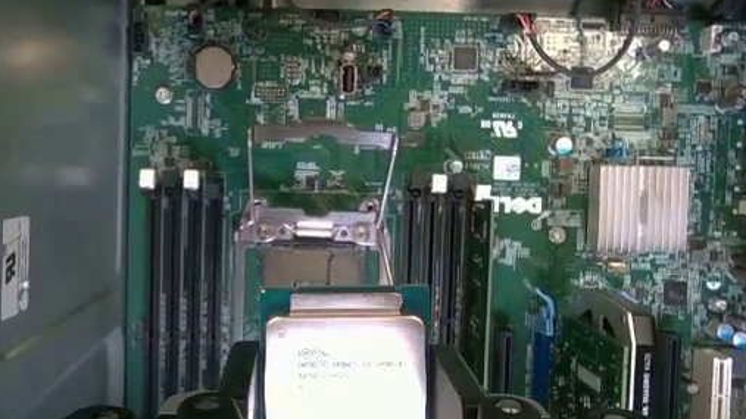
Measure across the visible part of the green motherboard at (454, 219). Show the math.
Actual size: about 30.3 cm
Endpoints: (129, 209), (737, 228)
Size in the image = sqrt((737 - 129)^2 + (228 - 209)^2) = 608 px
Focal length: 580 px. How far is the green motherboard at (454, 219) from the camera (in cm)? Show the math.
Distance from the camera = focal length * actual size / size in the image = 580 * 30.3 / 608 = 28.9 cm
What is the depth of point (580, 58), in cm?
28.3
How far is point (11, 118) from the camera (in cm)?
17.1
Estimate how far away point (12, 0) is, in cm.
17.0
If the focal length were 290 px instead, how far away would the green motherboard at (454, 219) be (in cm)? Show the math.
Distance from the camera = focal length * actual size / size in the image = 290 * 30.3 / 608 = 14.5 cm
